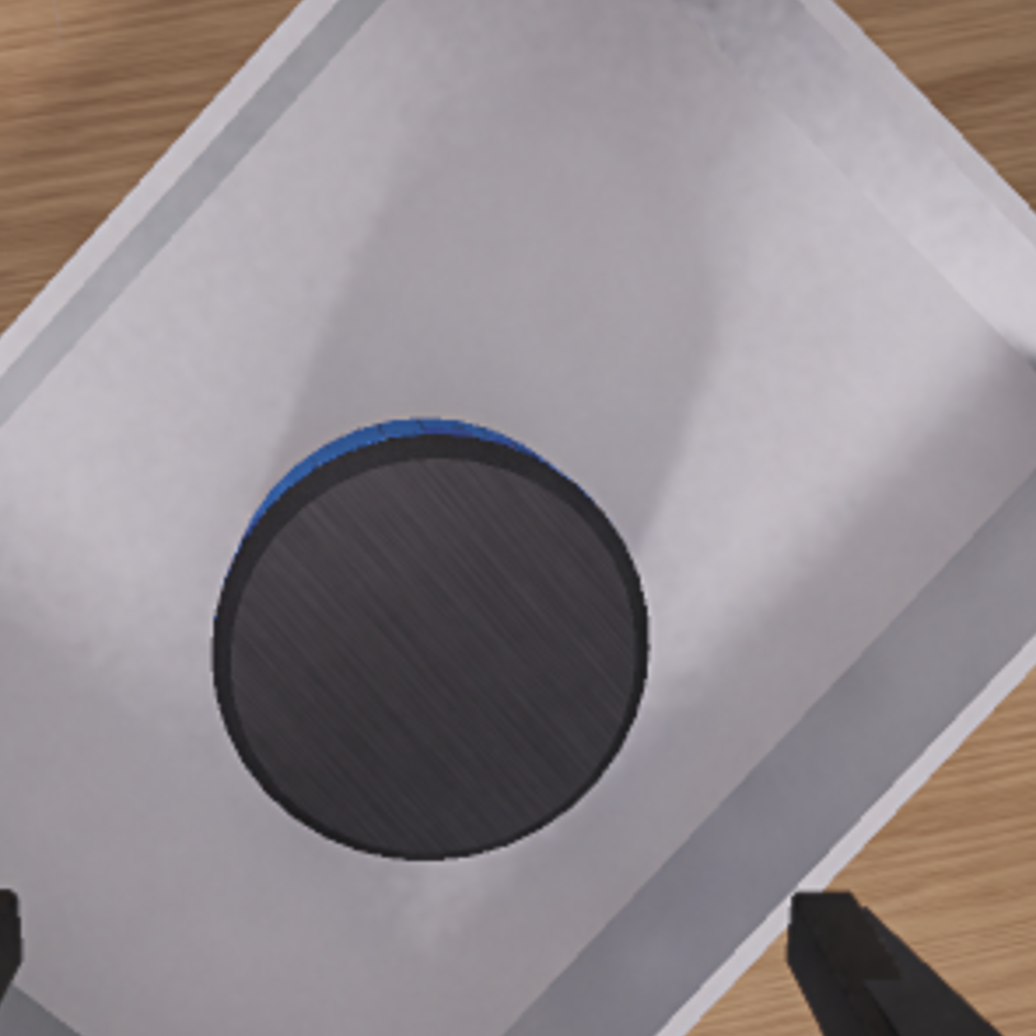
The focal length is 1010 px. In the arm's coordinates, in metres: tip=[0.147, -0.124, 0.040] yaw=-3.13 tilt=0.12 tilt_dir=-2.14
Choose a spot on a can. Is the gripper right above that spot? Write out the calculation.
Can: pixel (428, 642)
Where the gripper would land: (375, 629)
Gap right in the image ~ 0.010 m
Gap up in the image ~ -0.002 m
Image right, in the arm's axes = (cos(yaw), sin(yaw)) = (cos(-3.13), sin(-3.13)) = (-1.000, -0.012)
Image up, in the arm's axes = (-sin(yaw), cos(yaw)) = (0.012, -1.000)
Move = gap right * image right + gap up * image up = 0.010 * (-1.000, -0.012) + (-0.002) * (0.012, -1.000) = (-0.010, 0.002) m
New position = tip + move = (0.147, -0.124) + (-0.010, 0.002) = (0.137, -0.122) m
Length of the move = sqrt((-0.010)**2 + 0.002**2) = 0.010 m
Lined up (within 0.02 m)? 0.010 < 0.02, so yes
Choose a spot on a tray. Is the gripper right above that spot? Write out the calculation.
Tray: pixel (537, 271)
Where the gripper would land: (375, 629)
Gap right in the image ~ 0.036 m
Gap up in the image ~ 0.068 m
Image right, in the arm's axes = (cos(yaw), sin(yaw)) = (cos(-3.13), sin(-3.13)) = (-1.000, -0.012)
Image up, in the arm's axes = (-sin(yaw), cos(yaw)) = (0.012, -1.000)
Move = gap right * image right + gap up * image up = 0.036 * (-1.000, -0.012) + 0.068 * (0.012, -1.000) = (-0.035, -0.068) m
New position = tip + move = (0.147, -0.124) + (-0.035, -0.068) = (0.112, -0.192) m
Length of the move = sqrt((-0.035)**2 + (-0.068)**2) = 0.076 m
Lined up (within 0.02 m)? 0.076 >= 0.02, so no
